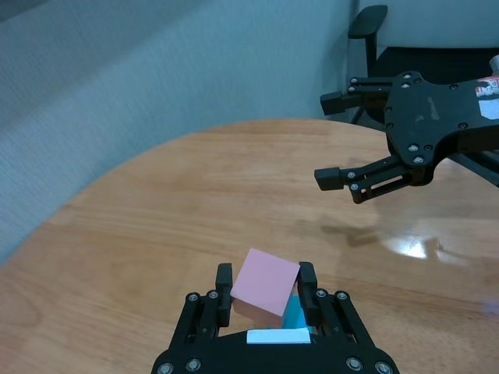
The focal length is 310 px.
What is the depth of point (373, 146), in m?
0.37
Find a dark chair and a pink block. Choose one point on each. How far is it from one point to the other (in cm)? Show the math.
Dark chair: pixel (366, 22), depth ≈ 97.0 cm
Pink block: pixel (265, 283), depth ≈ 16.3 cm
Offset across the image ≈ 69.5 cm
Depth offset = 97.0 - 16.3 = 80.7 cm
Straight-line distance = √(offset across the image² + depth offset²) = √(69.5² + 80.7²) = 106.5 cm
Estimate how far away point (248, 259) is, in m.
0.17
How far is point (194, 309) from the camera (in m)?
0.14
